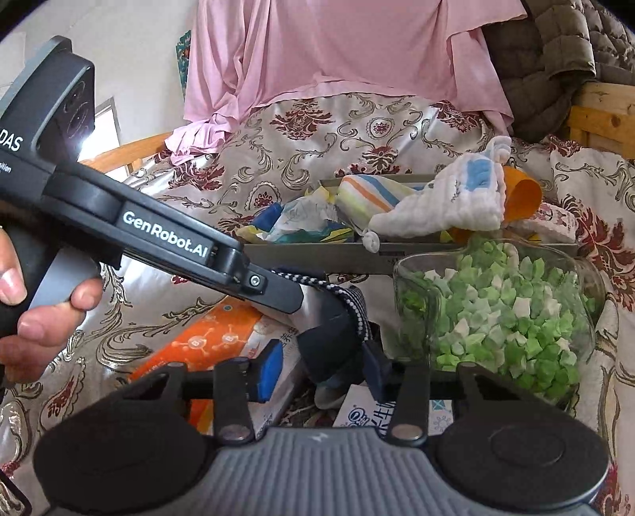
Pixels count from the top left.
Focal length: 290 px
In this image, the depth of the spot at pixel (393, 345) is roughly 8.5 inches.
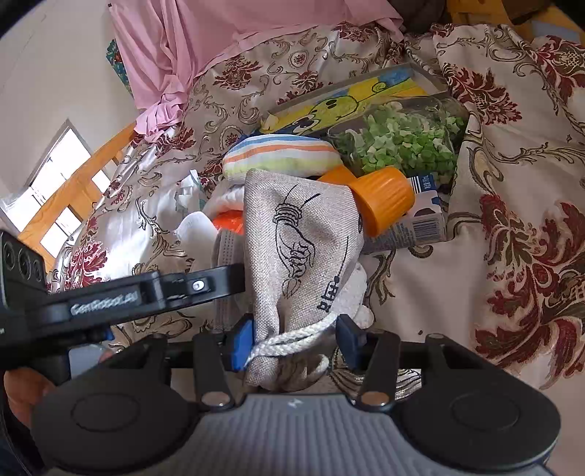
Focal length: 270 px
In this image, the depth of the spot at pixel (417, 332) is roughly 6.7 inches.
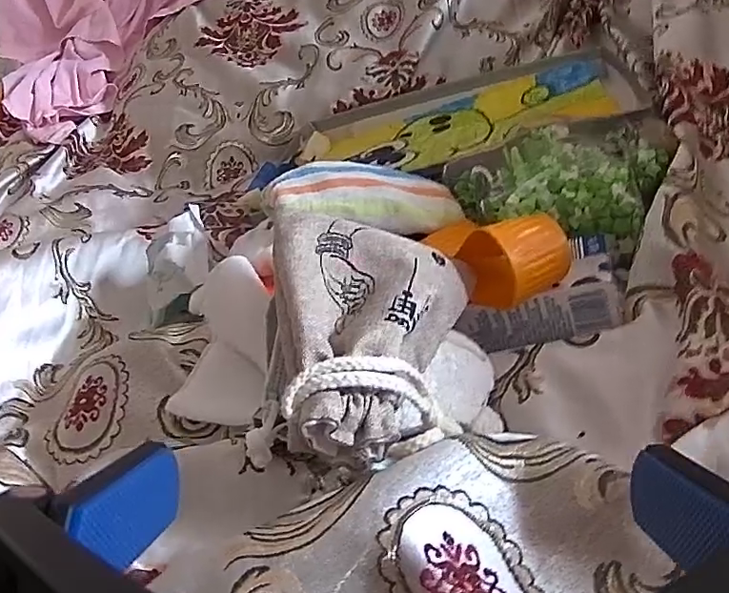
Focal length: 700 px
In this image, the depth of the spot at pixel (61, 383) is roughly 18.5 inches.
